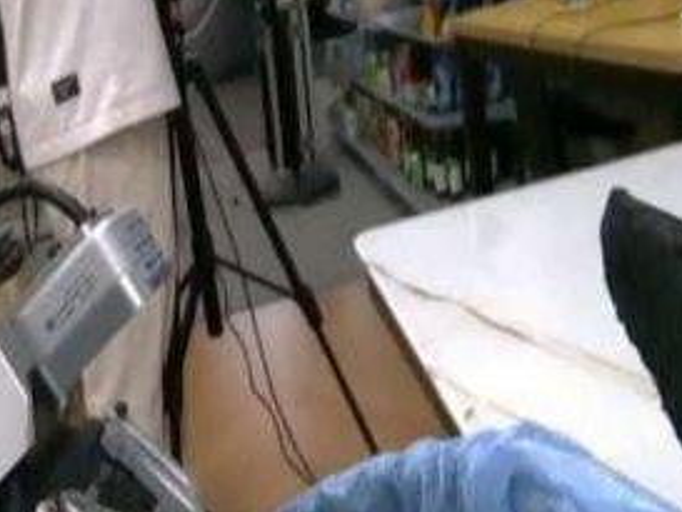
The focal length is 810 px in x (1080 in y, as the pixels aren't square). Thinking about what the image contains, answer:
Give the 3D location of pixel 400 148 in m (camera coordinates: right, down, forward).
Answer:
(0.240, -0.344, 3.511)

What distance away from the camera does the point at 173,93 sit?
3.999 feet

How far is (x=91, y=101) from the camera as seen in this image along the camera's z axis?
1144 millimetres

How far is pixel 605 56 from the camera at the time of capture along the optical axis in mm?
1569

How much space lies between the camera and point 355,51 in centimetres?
422.7

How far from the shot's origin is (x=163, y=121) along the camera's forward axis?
124.3 cm

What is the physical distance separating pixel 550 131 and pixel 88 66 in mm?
1531

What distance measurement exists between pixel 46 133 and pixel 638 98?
1011mm

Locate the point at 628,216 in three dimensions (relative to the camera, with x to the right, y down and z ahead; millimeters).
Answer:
(41, -5, 127)

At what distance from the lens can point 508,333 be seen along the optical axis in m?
0.63

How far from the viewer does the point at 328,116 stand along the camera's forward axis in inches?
184.87

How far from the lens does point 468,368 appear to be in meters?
0.60

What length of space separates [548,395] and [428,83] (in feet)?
8.94

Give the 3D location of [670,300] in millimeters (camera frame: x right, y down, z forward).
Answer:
(42, 4, 118)

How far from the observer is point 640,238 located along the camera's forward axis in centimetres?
12.4
